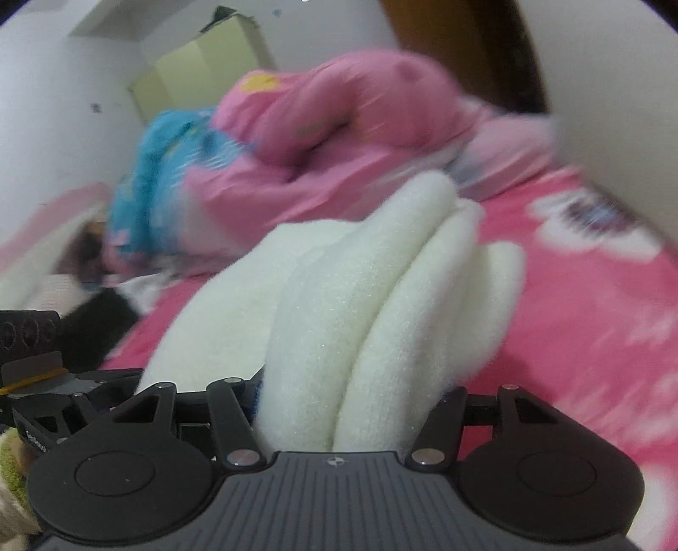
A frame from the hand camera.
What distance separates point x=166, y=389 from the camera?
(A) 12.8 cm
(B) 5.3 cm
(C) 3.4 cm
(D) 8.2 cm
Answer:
D
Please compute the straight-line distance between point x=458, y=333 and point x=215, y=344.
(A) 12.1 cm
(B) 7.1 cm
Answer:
A
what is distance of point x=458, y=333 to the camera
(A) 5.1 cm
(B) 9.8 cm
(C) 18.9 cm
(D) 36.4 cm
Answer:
B
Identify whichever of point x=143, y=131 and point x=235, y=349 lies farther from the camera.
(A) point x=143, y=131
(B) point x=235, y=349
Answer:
A
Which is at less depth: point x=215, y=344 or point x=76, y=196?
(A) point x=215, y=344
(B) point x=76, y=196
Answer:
A
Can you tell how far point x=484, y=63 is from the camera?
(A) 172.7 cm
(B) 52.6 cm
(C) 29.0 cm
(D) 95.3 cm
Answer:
A
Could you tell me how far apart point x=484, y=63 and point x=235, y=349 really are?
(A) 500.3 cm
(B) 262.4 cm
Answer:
B
